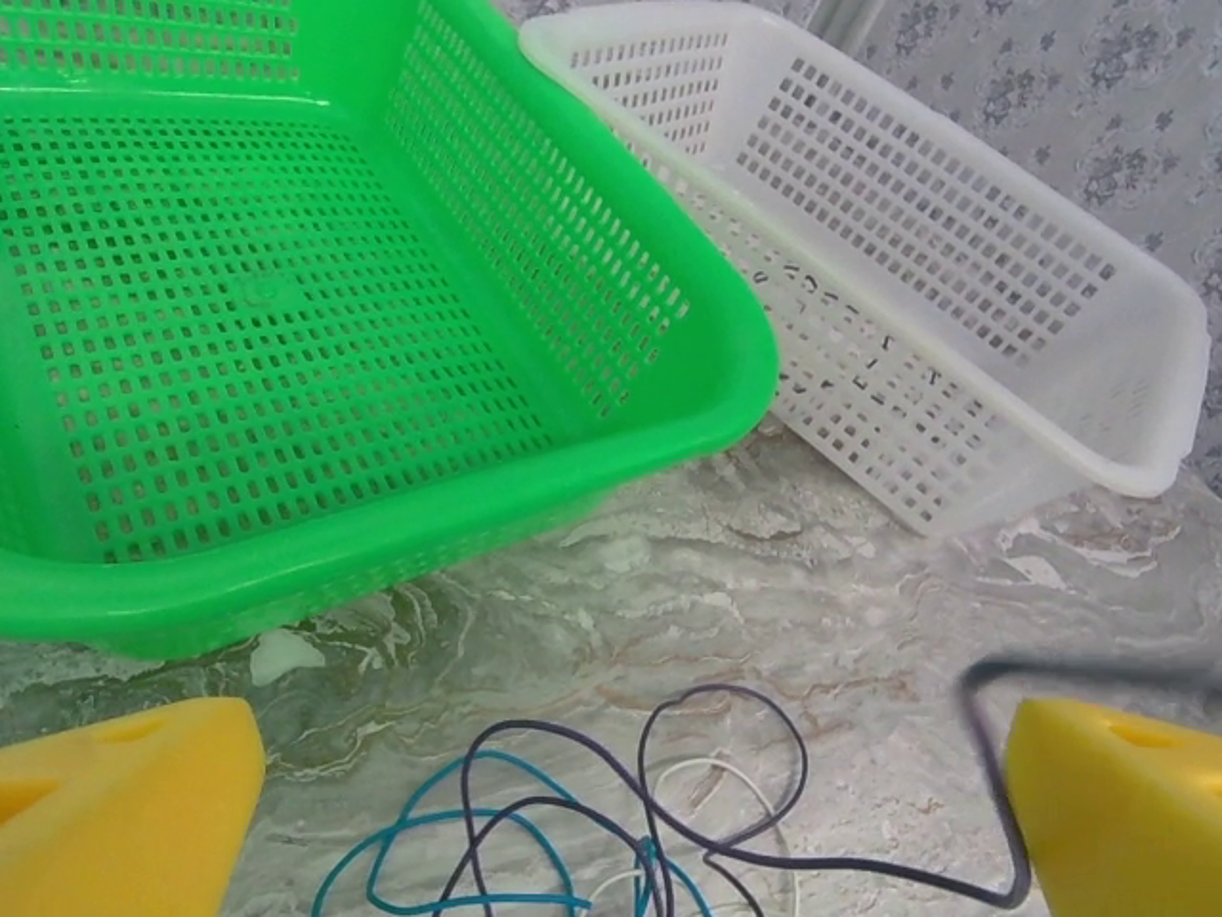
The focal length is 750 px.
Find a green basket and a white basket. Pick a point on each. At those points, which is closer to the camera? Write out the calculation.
Green basket: pixel (287, 325), depth: about 31.7 cm
White basket: pixel (917, 249), depth: about 50.3 cm
Compare the depths: 31.7 < 50.3
Closer to the camera: green basket
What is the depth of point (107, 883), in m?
0.069
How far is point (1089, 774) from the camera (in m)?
0.078
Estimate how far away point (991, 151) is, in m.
0.468
